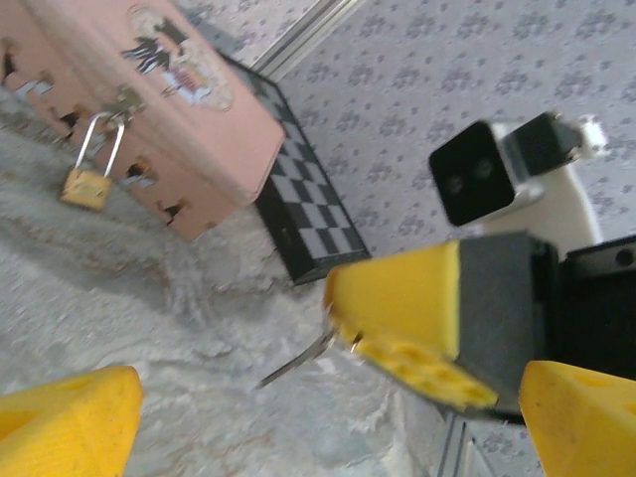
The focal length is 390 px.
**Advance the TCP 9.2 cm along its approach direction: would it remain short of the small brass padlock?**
yes

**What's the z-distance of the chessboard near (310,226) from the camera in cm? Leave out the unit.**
50.8

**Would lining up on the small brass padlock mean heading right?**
no

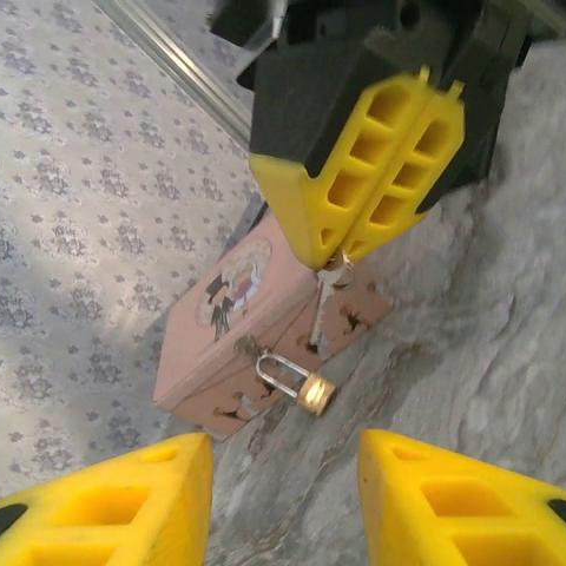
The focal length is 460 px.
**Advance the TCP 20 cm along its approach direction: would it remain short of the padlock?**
yes

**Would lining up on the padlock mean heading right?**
yes

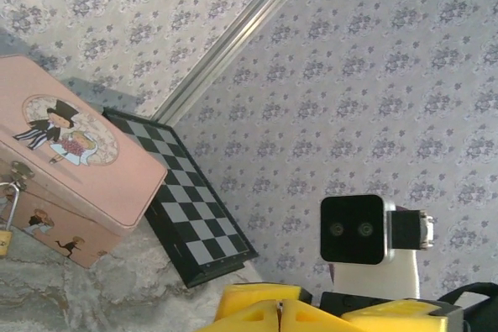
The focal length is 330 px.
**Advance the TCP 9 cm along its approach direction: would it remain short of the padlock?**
yes

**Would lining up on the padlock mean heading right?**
no

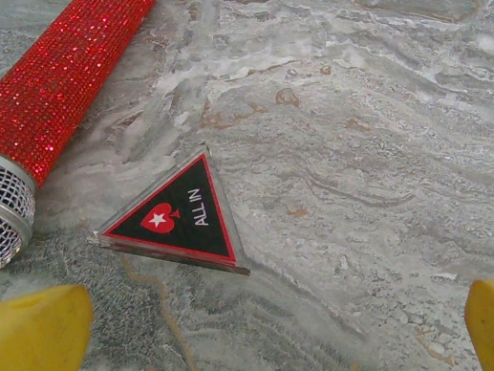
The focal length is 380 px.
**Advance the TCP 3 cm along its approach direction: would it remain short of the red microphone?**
yes

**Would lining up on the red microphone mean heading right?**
no

